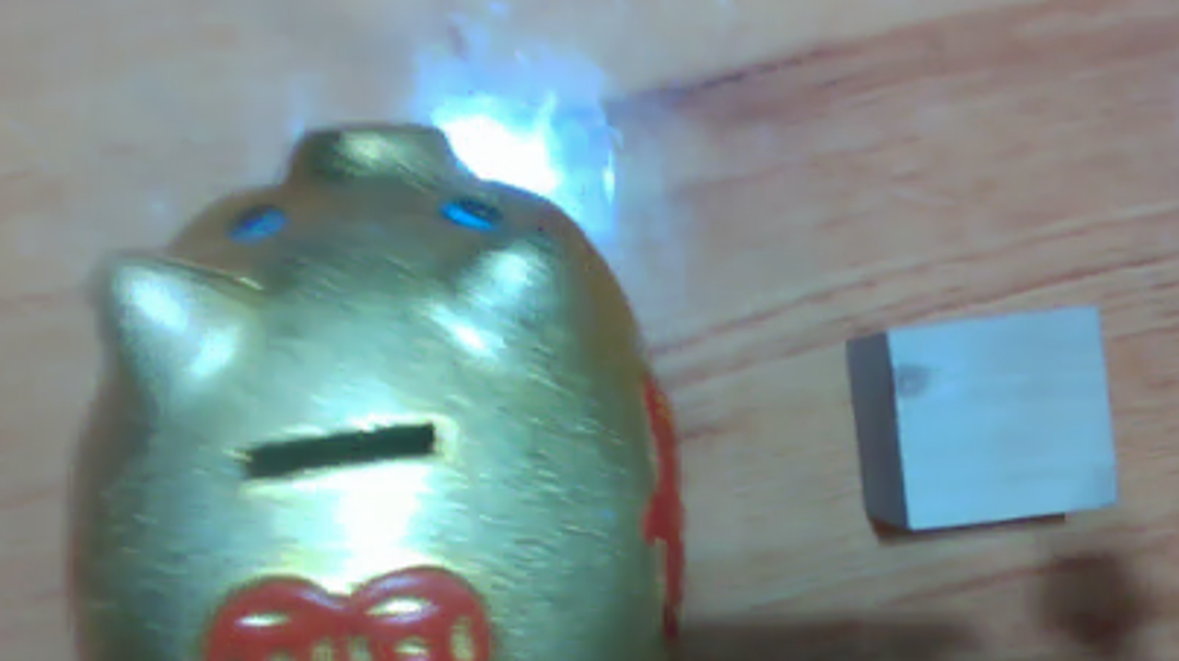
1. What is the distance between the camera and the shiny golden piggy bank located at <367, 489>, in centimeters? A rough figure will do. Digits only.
24
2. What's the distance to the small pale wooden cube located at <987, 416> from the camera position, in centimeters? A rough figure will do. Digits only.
31
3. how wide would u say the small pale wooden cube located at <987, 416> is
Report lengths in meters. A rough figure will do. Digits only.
0.06
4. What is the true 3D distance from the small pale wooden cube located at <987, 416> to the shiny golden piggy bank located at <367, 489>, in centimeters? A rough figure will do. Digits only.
15
